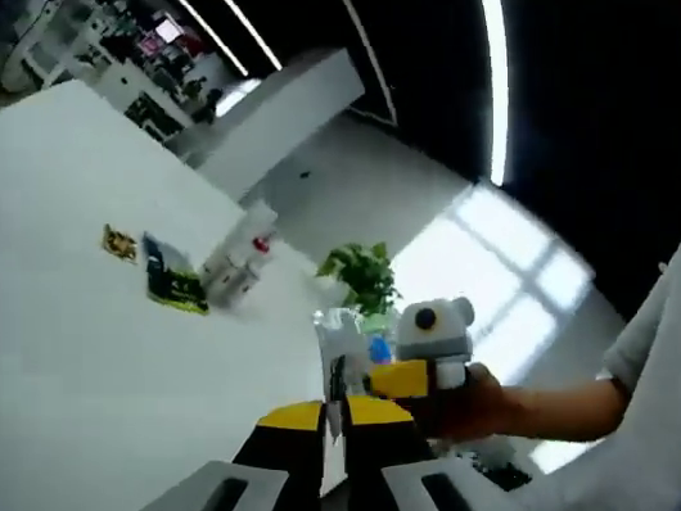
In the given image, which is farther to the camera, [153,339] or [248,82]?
[248,82]

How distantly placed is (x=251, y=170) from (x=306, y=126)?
81.3 centimetres

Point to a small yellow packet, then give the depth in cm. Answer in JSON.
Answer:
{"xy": [118, 242], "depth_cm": 30.6}

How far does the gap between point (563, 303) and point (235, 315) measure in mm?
2826

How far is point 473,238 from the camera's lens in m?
2.543

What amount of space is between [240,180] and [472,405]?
3.105 metres

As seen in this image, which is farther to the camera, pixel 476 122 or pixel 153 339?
pixel 476 122

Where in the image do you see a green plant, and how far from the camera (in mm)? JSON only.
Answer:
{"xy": [362, 272], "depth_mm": 1164}

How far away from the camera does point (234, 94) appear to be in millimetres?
4493

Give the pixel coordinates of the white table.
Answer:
[59,351]

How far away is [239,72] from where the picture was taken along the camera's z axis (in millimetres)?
4473

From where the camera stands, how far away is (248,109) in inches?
99.20

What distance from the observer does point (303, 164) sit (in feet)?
11.828

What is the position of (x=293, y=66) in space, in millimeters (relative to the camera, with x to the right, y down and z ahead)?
(-535, -2260, 2634)

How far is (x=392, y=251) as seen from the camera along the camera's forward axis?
2.758 meters

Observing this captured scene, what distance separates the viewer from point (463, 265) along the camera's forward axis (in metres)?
2.475

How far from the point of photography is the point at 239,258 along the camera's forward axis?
42.5cm

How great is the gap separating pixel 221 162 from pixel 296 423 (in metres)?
3.001

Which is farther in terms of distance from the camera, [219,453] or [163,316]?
[163,316]

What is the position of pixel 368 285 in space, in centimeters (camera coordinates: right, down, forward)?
(12.1, 13.1, 118.3)
